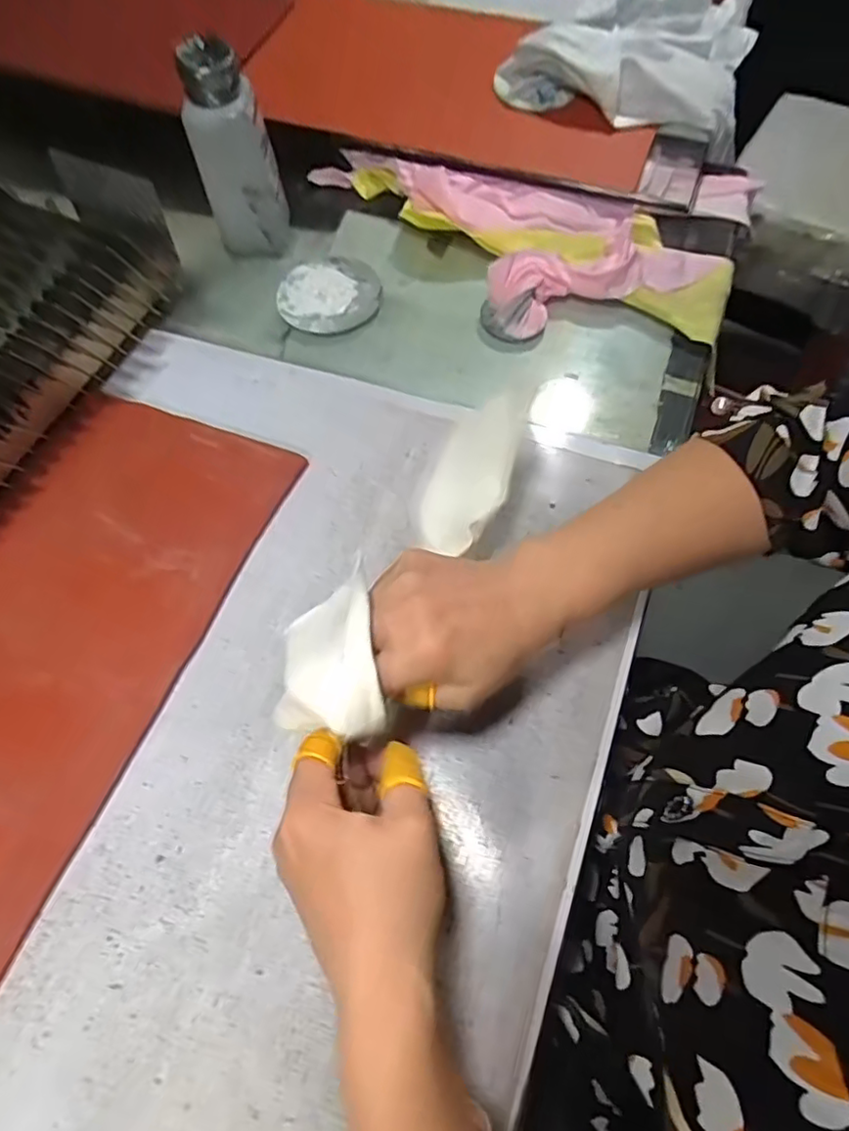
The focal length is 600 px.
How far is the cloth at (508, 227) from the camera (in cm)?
49.1
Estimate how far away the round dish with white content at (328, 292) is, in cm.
49.7
